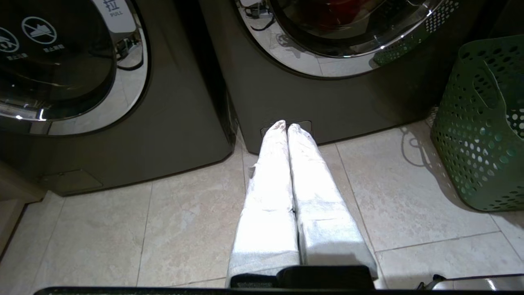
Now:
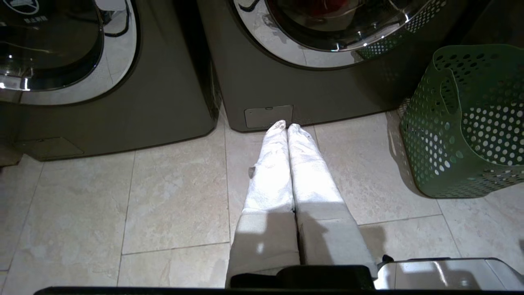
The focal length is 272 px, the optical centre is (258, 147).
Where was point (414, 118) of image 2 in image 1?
[446, 122]
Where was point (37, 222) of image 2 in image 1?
[54, 259]
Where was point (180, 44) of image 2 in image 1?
[191, 64]
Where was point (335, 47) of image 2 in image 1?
[352, 53]
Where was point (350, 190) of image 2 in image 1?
[383, 208]
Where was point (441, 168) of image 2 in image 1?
[490, 172]
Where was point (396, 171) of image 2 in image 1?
[434, 185]
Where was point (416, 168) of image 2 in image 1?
[458, 178]
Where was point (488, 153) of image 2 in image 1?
out of view
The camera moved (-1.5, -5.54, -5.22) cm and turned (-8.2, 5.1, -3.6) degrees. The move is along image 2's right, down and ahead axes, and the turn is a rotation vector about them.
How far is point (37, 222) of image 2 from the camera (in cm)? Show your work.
In image 1: (54, 259)
Lens distortion: small
Without the rotation = (54, 259) rotated by (8.2, -5.1, 3.6) degrees = (18, 208)
Shift in x = 18 - 37 = -19 px
Pixels from centre = 18 - 258 = -240 px
Depth = (focal length * move right - pixels from centre * move ahead) / shift = (272 * (-1.5) - (-240) * (-5.22)) / (-19) = (-408 - 1252.8) / (-19) = -1660.8 / (-19) = 87.4 cm
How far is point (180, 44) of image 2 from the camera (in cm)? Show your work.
In image 1: (191, 64)
Lens distortion: small
Without the rotation = (191, 64) rotated by (8.2, -5.1, 3.6) degrees = (167, 11)
Shift in y = 11 - 44 = -33 px
Pixels from centre = 11 - 147 = -136 px
Depth = (focal length * move down - pixels from centre * move ahead) / shift = (272 * (-5.54) - (-136) * (-5.22)) / (-33) = (-1506.88 - 709.92) / (-33) = -2216.8 / (-33) = 67.2 cm
